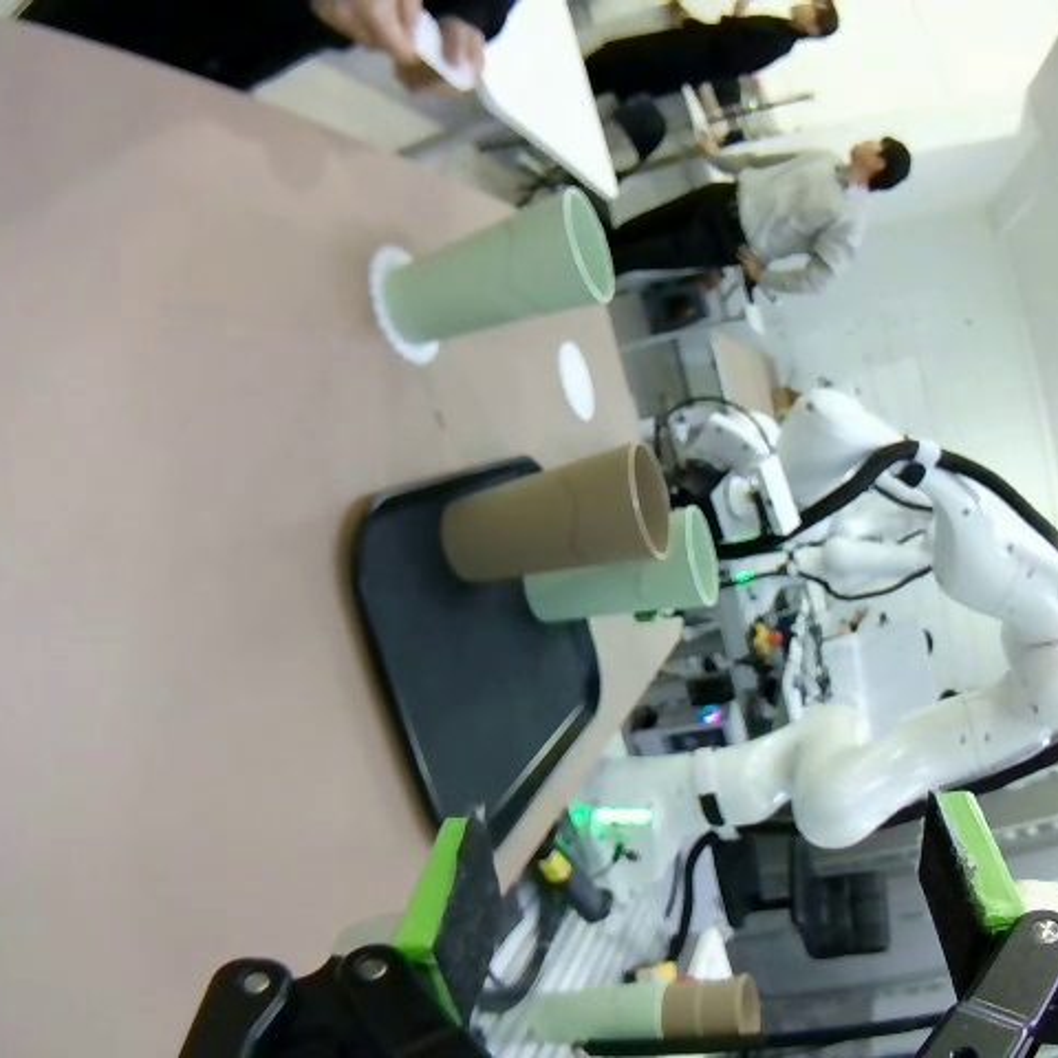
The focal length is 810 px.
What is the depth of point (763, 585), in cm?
252.0
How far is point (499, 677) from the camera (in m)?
0.638
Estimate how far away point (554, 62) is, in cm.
116.1
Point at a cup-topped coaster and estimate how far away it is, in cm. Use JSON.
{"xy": [382, 270], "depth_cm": 57.3}
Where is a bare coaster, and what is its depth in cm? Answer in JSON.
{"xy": [578, 382], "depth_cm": 96.6}
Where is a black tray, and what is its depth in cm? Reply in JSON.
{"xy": [457, 673], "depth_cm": 57.7}
